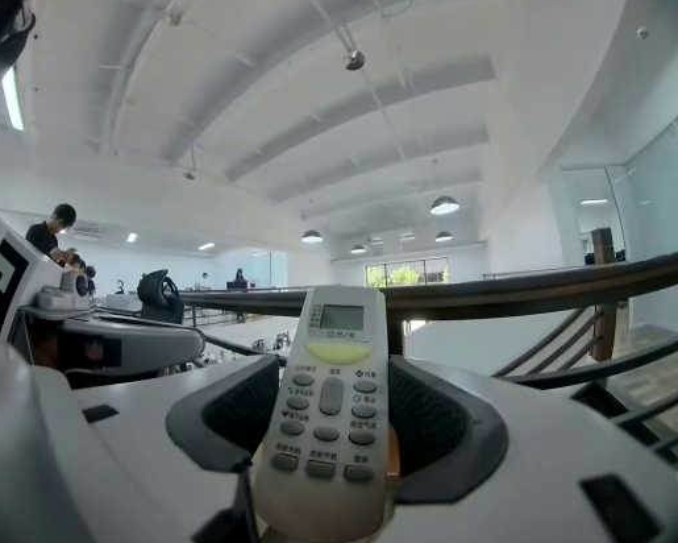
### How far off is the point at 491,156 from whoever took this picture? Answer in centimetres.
About 291.3 cm from the camera.

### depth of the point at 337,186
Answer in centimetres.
I'd estimate 456.2 cm.

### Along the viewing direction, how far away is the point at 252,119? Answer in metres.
Roughly 2.550 m from the viewpoint.

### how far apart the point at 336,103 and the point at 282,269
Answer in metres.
I get 4.177 m.

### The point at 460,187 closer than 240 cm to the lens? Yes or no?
no

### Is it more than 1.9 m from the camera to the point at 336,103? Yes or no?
yes

